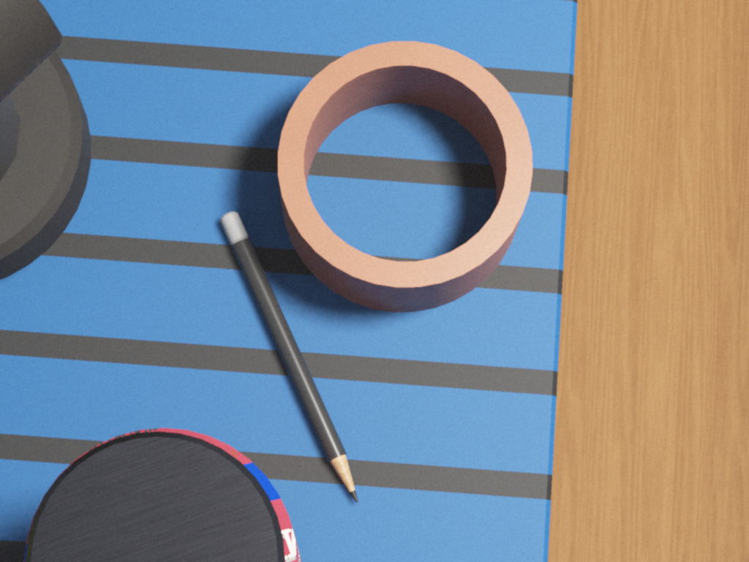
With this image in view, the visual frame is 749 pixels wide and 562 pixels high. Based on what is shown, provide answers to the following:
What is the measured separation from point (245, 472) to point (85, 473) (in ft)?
0.164

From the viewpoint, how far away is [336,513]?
747mm

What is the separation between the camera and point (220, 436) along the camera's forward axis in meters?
0.752

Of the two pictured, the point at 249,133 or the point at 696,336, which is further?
the point at 696,336

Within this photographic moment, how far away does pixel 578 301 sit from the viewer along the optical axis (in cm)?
139.5

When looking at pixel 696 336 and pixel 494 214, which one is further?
pixel 696 336

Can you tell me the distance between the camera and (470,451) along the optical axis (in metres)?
0.753

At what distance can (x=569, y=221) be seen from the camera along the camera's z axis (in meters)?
1.407

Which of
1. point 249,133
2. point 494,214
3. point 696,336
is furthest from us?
point 696,336

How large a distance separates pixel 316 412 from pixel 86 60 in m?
0.171

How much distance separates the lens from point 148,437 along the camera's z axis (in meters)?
0.614

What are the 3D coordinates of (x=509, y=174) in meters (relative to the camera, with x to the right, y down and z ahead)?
(0.050, -0.040, 0.726)

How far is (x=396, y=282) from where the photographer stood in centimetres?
71.7

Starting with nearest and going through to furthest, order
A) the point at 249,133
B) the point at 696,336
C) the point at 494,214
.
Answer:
the point at 494,214
the point at 249,133
the point at 696,336

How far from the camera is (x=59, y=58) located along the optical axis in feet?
2.462

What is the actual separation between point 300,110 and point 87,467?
18.2 cm

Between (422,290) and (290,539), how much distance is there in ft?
0.442

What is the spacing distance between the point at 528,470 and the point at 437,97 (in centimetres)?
15.0

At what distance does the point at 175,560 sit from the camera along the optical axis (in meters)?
0.606

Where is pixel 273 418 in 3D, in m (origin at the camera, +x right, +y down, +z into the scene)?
(-0.039, 0.053, 0.754)

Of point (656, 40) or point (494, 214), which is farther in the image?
point (656, 40)

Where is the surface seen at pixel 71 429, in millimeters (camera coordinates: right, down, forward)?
(-117, 58, 752)

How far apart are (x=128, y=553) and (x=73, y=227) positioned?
7.80 inches
